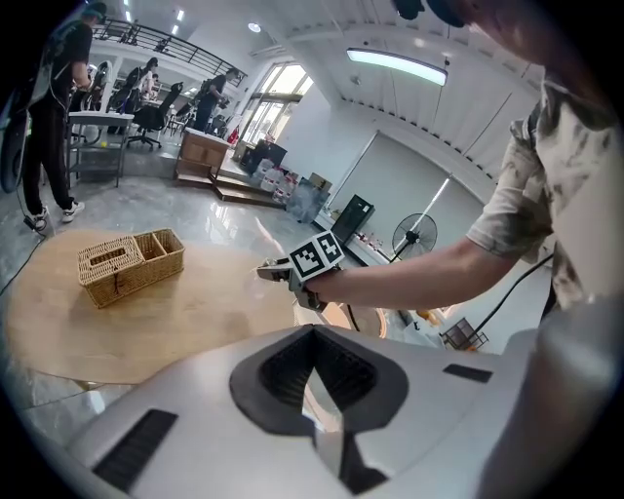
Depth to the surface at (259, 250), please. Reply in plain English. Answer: Its depth is about 156 cm.
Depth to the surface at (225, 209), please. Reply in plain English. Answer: Its depth is about 183 cm.
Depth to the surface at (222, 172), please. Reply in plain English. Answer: Its depth is about 222 cm.
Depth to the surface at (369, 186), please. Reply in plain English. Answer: Its depth is about 281 cm.
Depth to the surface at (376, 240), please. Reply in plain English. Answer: Its depth is about 287 cm.
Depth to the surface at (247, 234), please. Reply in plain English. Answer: Its depth is about 166 cm.
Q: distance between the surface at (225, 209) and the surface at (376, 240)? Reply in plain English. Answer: Straight line: 276 cm.
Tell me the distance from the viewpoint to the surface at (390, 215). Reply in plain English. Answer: 269 cm.
